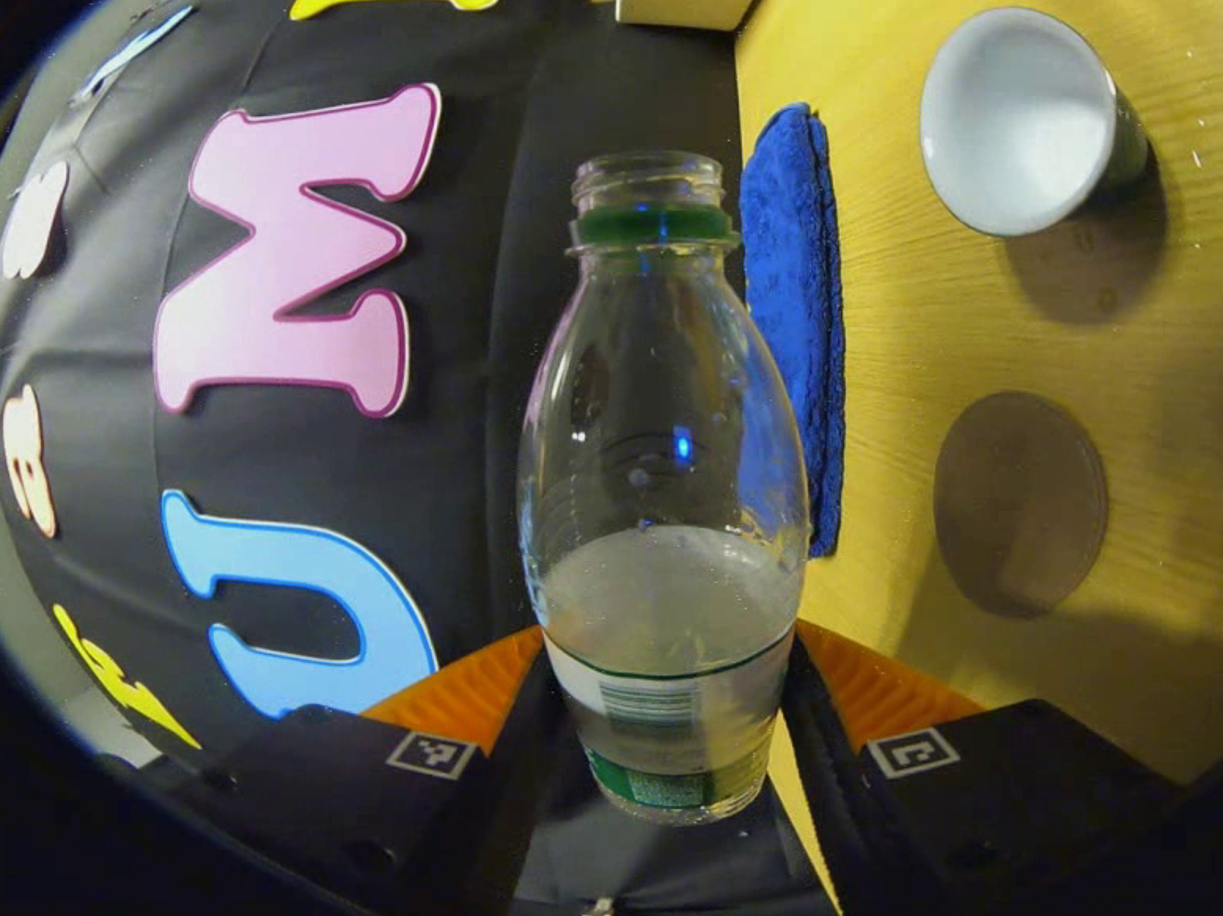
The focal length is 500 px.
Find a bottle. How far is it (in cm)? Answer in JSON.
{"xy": [662, 461], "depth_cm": 8.0}
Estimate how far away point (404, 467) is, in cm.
37.4
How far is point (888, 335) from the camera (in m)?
0.234
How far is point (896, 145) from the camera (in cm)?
21.9
